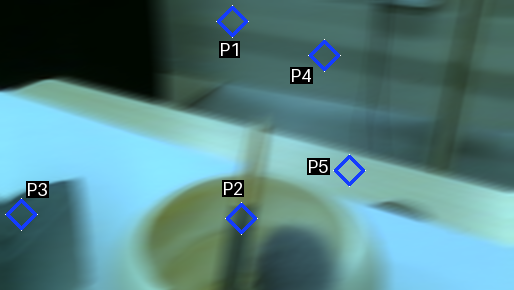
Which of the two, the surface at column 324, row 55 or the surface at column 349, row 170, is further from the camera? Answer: the surface at column 324, row 55
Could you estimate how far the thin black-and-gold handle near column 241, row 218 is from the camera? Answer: 17.8cm
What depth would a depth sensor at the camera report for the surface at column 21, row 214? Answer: 7.3cm
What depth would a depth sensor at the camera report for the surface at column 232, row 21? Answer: 157.0cm
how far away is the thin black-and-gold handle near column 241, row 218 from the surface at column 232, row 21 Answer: 146.6cm
